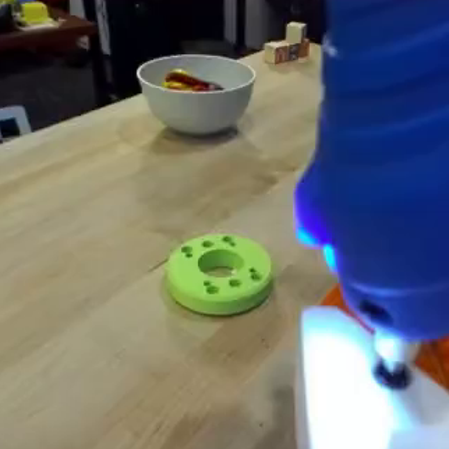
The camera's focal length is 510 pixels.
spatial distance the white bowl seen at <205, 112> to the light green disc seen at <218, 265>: 10.0 inches
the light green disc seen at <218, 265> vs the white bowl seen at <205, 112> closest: the light green disc
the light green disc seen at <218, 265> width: 3.3 inches
